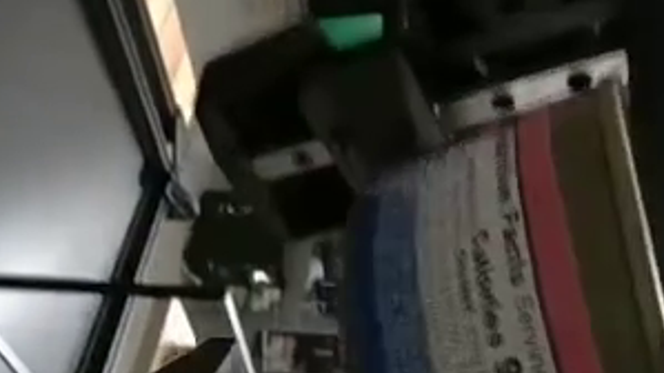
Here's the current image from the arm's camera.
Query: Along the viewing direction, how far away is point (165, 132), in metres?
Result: Point (165, 132) sits about 0.825 m away.
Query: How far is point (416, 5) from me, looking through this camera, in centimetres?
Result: Roughly 19.9 cm from the viewpoint.
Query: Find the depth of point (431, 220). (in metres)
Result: About 0.099 m.
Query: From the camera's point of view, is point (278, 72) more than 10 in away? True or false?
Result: false
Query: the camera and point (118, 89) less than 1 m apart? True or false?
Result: true
